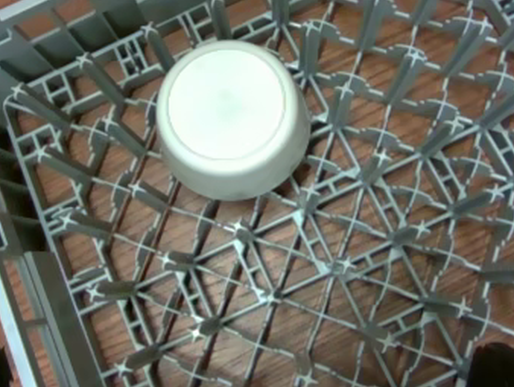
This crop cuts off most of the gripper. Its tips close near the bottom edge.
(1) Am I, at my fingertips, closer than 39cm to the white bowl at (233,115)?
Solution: Yes.
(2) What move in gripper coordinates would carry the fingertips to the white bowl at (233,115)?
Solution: 0.4cm to the left / 2.4cm down / 25.3cm forward.
